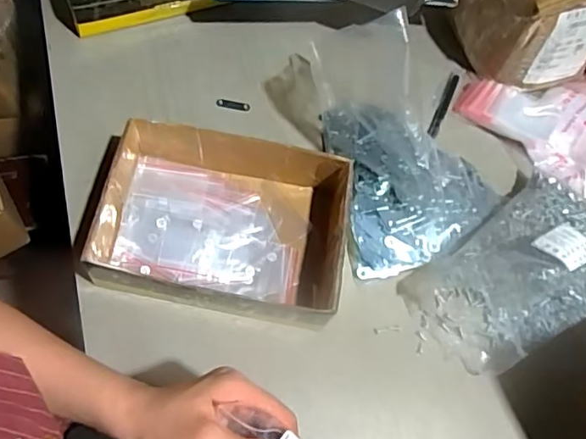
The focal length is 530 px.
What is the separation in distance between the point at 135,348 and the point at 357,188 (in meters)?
0.30

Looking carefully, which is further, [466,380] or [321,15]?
[321,15]

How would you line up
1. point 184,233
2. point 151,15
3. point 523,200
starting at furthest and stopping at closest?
point 151,15, point 523,200, point 184,233

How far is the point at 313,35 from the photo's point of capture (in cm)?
72.7

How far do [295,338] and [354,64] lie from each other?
0.36 m

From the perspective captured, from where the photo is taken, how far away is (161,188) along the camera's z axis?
58.9cm

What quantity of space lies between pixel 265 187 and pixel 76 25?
0.33 meters

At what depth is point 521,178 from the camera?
67.4 centimetres

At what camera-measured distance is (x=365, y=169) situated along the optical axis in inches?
24.31

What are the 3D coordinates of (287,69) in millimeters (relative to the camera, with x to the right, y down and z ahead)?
(-9, -199, 706)

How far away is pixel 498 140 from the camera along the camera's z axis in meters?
0.69

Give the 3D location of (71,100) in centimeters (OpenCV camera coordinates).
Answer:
(-27.9, -15.1, 63.4)

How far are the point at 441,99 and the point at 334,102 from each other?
5.41 inches

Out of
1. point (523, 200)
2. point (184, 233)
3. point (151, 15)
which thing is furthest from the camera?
point (151, 15)

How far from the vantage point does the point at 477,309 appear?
59.7 cm

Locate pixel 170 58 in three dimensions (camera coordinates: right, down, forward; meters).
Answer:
(-0.163, -0.216, 0.688)

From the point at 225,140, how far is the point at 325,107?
0.17m

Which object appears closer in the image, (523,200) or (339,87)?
(523,200)

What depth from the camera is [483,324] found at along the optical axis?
1.938 ft

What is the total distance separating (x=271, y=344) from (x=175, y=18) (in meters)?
0.46

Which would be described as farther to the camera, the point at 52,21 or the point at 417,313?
the point at 52,21

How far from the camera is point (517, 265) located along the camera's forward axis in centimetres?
58.7

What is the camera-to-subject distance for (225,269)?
55.8 cm
